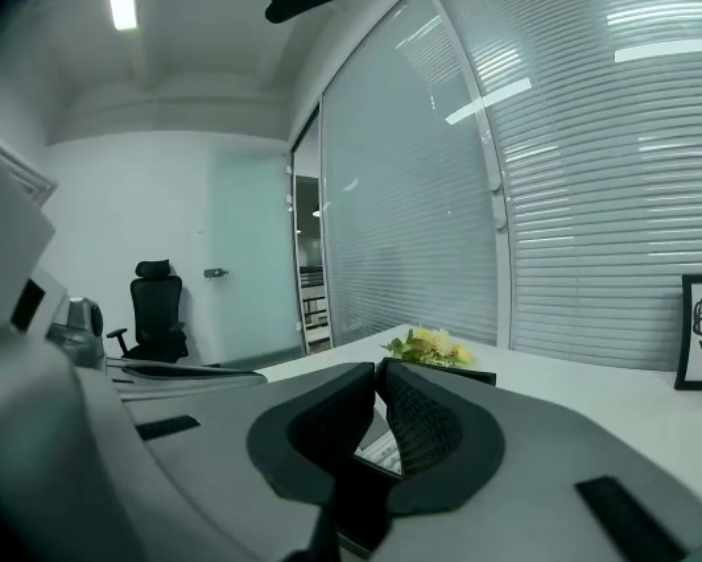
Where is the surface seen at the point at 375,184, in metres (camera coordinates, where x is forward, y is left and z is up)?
(0.815, -0.100, 0.429)

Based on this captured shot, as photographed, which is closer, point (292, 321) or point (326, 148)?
point (326, 148)

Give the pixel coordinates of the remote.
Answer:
(379, 451)

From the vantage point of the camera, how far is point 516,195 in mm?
354

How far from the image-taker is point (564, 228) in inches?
10.80

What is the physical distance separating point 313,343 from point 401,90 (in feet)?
8.067

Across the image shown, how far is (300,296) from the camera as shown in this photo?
7.422 ft

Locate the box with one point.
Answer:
(475, 375)

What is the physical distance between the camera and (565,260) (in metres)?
0.282

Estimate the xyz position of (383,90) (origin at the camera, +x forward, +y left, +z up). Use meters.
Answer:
(0.670, -0.117, 0.861)

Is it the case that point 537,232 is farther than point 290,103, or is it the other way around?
point 290,103

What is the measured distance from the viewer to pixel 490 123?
13.94 inches

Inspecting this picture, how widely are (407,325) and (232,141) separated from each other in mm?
2438

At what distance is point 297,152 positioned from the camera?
2.009 metres

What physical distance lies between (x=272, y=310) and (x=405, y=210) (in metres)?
1.887

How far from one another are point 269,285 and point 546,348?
2.219 meters

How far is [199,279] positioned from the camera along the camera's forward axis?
69.22 inches

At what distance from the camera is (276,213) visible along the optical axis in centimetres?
205.5

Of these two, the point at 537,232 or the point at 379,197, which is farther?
the point at 379,197
